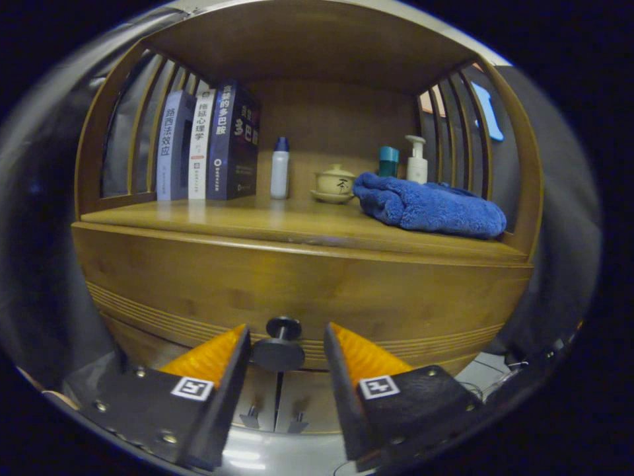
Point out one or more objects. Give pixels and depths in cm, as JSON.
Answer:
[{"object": "small lidded cup", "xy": [333, 183], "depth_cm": 37.0}, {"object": "pump bottle", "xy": [417, 160], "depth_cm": 38.4}, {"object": "teal container", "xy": [388, 160], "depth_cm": 38.5}, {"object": "dark round knob", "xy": [280, 343], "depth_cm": 11.0}, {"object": "folded blue towel", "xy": [428, 206], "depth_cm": 18.2}, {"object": "blue cap", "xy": [282, 143], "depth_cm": 36.8}]

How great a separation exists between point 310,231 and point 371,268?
0.167 feet

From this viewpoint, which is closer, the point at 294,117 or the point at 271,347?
the point at 271,347

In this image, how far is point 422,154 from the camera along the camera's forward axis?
0.408 metres

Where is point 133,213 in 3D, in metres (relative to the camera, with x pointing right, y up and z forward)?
(-0.200, 0.035, 0.173)

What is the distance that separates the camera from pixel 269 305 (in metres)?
0.144

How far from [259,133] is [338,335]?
496 millimetres

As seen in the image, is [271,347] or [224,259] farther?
[224,259]

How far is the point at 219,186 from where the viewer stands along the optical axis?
0.317 meters

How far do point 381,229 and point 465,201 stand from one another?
111 mm

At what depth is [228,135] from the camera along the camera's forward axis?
29.4cm

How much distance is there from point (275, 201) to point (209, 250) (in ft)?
0.715

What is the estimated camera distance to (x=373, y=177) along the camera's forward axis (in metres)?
0.288

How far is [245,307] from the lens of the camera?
144 millimetres

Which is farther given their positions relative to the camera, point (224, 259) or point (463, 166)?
point (463, 166)

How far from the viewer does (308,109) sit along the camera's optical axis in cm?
42.8

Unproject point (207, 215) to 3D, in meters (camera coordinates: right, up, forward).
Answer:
(-0.103, 0.026, 0.184)

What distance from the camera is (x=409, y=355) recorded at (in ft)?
0.520
